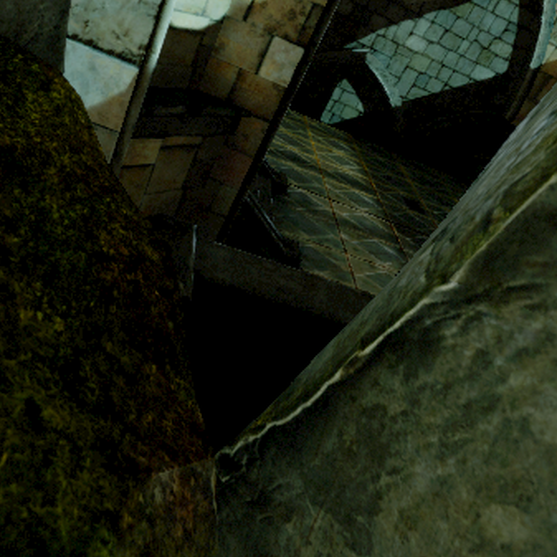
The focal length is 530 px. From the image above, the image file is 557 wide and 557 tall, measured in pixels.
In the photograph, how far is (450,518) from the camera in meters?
0.95

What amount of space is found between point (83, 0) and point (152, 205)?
226 cm

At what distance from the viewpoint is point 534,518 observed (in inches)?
33.3

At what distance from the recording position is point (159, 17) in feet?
11.9

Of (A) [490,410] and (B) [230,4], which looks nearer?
(A) [490,410]

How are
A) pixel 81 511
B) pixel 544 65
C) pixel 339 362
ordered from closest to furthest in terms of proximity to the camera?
pixel 81 511, pixel 339 362, pixel 544 65

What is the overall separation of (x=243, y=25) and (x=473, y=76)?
11.1 metres

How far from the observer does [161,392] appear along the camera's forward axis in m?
1.07

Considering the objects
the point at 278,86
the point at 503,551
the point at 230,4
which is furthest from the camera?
the point at 278,86

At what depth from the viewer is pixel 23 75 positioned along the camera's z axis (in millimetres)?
1222

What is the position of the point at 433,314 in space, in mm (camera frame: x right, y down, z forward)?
(277, 60, 971)

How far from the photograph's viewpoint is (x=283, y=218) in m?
9.01

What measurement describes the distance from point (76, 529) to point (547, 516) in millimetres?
683

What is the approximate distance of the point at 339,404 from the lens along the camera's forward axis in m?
1.16

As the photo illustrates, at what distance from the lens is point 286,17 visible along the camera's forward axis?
4.85 metres

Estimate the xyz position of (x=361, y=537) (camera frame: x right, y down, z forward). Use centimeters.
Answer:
(16, 51, 112)

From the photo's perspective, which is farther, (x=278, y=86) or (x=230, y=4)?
(x=278, y=86)

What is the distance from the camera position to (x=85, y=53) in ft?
12.4

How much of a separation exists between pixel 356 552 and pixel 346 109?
14120 mm

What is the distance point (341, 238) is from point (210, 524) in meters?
8.48

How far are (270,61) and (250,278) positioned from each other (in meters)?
2.21

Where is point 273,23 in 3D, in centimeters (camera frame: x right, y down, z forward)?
(-5, -246, 488)

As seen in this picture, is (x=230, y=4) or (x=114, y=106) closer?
(x=114, y=106)
